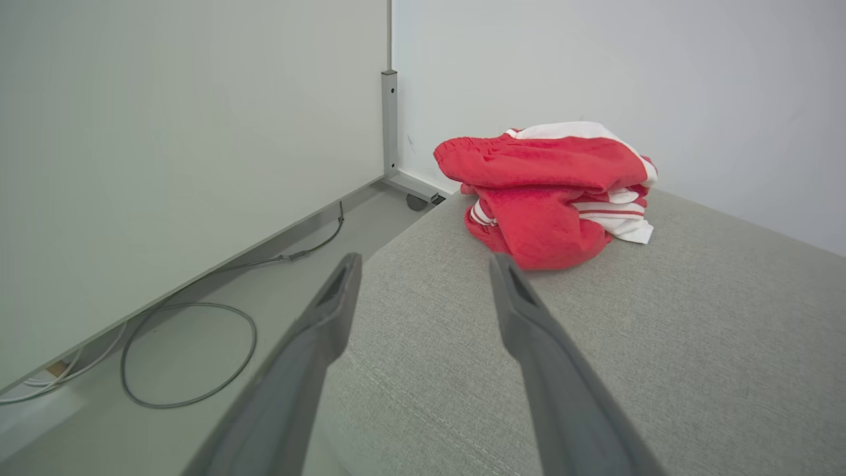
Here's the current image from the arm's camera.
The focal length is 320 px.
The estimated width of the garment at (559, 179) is 7.5 inches.
